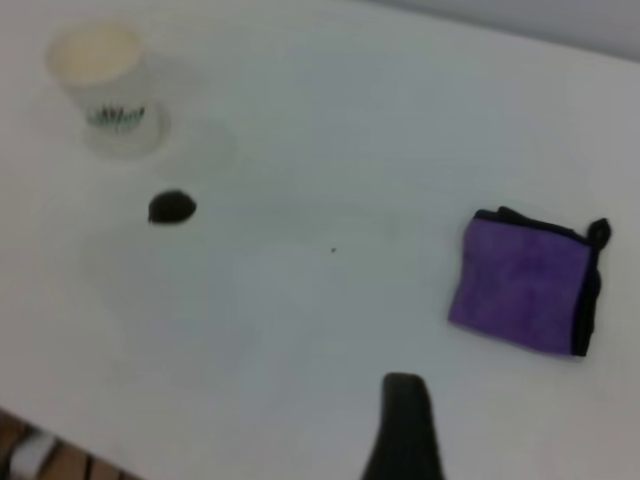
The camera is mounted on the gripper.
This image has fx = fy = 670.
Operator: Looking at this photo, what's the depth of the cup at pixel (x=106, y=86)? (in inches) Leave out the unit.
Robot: 23.1
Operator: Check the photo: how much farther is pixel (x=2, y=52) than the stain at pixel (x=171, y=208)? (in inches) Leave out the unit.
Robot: 5.3
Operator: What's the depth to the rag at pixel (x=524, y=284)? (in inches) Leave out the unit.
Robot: 22.1
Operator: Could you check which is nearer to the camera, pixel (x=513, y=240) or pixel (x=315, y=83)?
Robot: pixel (x=513, y=240)
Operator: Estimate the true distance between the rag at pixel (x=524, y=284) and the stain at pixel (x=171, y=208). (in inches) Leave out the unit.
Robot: 12.9
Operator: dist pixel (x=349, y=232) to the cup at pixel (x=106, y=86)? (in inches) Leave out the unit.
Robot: 9.9
